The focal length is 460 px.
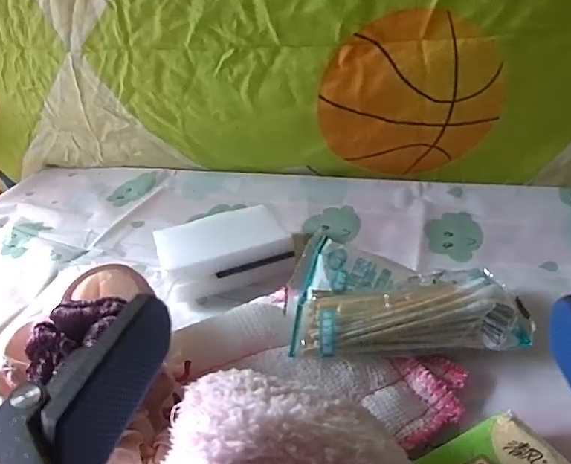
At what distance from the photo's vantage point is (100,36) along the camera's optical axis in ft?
1.204

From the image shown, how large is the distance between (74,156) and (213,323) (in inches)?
14.56

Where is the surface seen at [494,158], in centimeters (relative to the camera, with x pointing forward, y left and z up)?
(34.9, -17.5, 6.0)

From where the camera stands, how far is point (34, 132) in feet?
1.584

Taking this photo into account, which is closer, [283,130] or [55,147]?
[283,130]

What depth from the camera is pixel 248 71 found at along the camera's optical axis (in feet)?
1.131

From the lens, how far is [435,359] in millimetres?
207

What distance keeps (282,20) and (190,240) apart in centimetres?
17.3

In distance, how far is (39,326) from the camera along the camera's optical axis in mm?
168

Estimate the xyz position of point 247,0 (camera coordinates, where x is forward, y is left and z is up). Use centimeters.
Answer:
(31.0, 3.4, 17.2)

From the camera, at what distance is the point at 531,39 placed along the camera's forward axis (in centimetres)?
26.8

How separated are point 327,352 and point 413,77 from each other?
0.706 ft

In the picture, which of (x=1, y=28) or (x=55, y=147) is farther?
(x=55, y=147)

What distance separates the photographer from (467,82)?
0.304m

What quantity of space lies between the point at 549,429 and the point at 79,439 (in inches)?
7.36

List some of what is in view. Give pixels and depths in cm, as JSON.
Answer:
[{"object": "white sponge block", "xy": [222, 248], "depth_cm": 28.7}, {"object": "fluffy pink sock", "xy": [289, 456], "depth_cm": 10.8}]

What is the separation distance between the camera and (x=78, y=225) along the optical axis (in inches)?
15.01

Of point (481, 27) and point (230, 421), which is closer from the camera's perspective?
point (230, 421)
